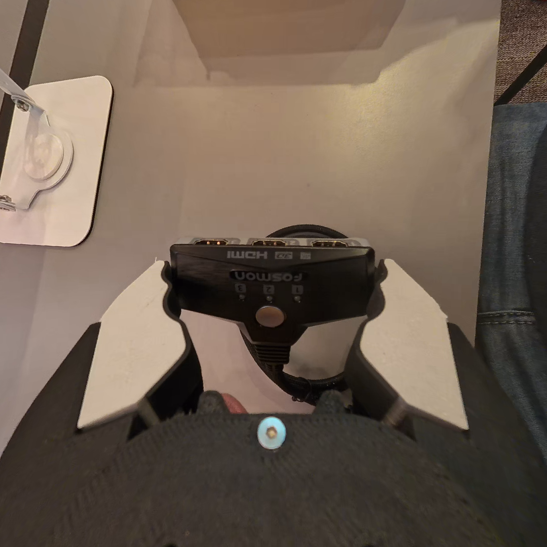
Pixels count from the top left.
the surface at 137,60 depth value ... 292 mm.
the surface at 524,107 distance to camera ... 243 mm.
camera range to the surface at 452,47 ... 209 mm.
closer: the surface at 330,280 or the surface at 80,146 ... The surface at 330,280.
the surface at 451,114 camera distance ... 204 mm.
